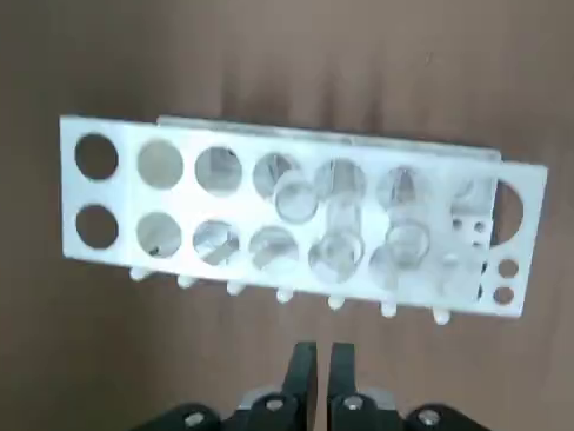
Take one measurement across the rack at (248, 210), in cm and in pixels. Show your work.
Physical size: about 21.8 cm
Opposite edges: (62, 194), (533, 243)
Apparent size = sqrt((533 - 62)^2 + (243 - 194)^2) = 474 px
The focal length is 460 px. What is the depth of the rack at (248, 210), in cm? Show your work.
Distance = focal length * physical size / apparent size = 460 * 21.8 / 474 = 21.2 cm
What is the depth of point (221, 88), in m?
0.295
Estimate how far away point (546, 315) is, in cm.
30.1
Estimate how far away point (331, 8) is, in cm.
27.9
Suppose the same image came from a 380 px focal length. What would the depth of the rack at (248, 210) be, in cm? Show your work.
Distance = focal length * physical size / apparent size = 380 * 21.8 / 474 = 17.5 cm
